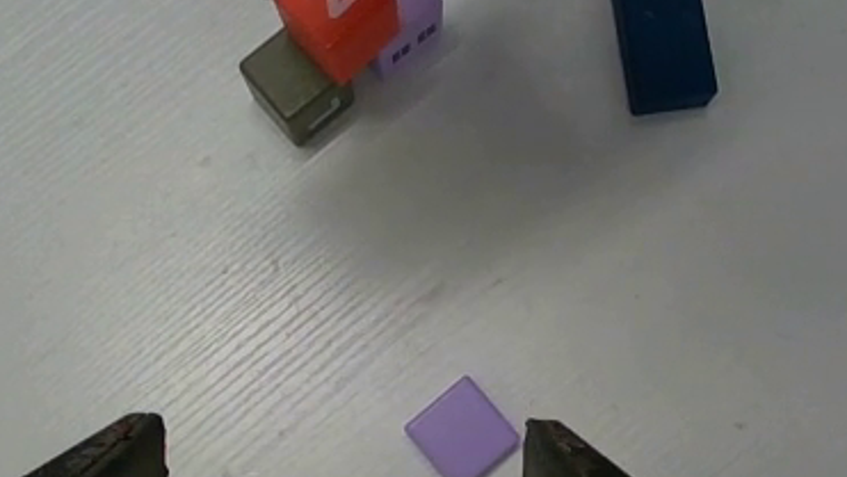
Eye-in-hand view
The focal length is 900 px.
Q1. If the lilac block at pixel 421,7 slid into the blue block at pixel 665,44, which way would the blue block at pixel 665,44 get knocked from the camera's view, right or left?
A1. right

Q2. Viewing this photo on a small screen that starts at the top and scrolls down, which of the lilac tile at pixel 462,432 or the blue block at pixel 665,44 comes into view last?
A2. the lilac tile

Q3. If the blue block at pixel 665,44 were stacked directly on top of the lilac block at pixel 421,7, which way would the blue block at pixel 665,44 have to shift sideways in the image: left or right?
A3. left

